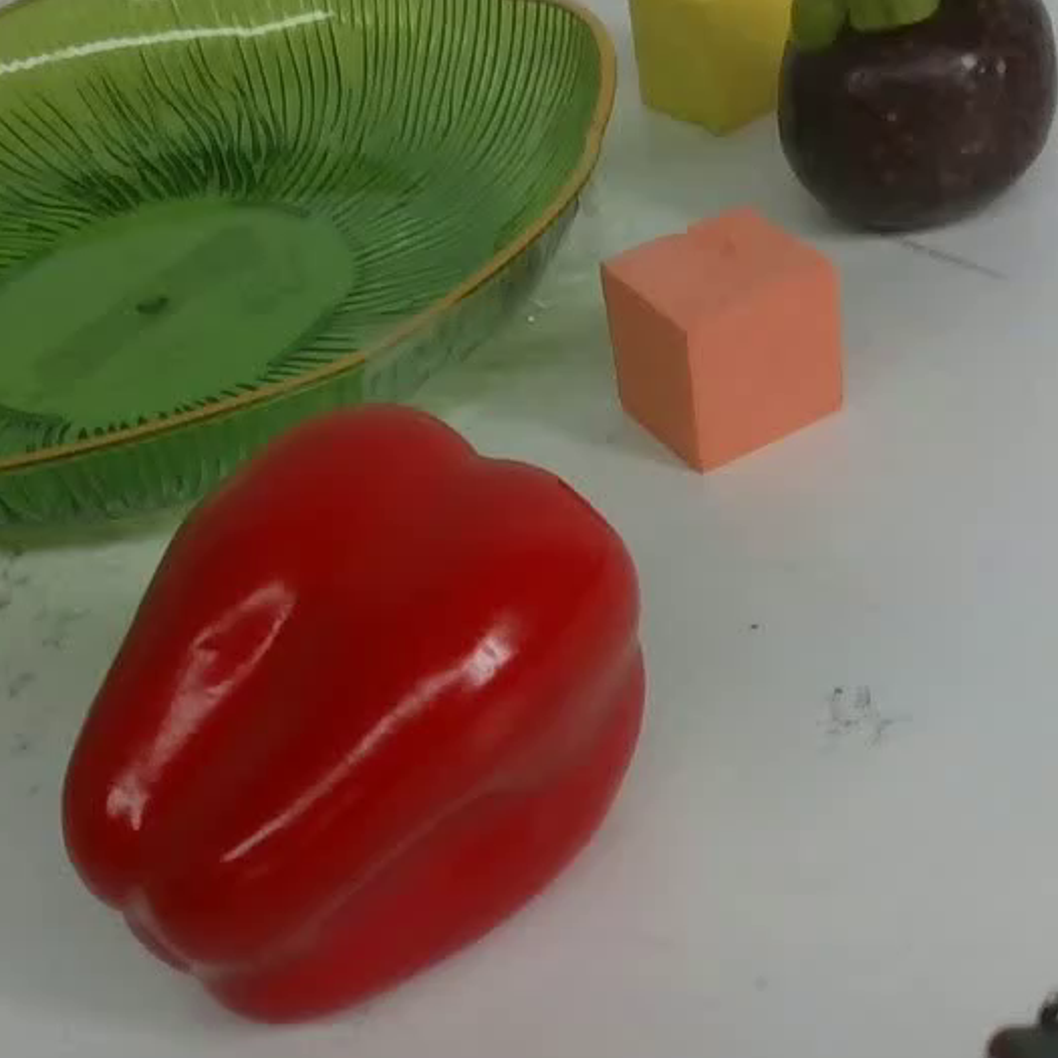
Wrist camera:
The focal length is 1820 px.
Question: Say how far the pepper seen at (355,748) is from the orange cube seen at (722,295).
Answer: Approx. 6.0 inches

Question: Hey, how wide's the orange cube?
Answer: Approx. 1.9 inches

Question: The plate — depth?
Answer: Approx. 19.8 inches

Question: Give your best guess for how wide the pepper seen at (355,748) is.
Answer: Approx. 3.0 inches

